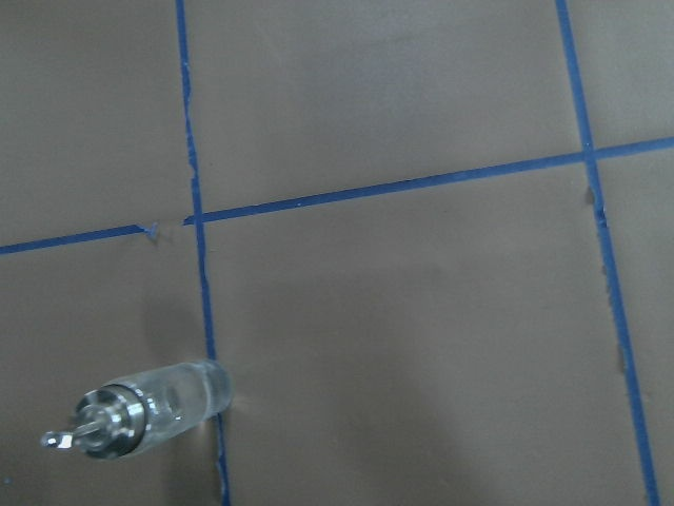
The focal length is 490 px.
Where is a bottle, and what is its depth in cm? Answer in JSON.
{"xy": [137, 411], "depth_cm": 36.4}
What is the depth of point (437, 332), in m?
0.476
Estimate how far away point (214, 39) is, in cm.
54.4
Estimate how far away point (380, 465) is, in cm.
47.5
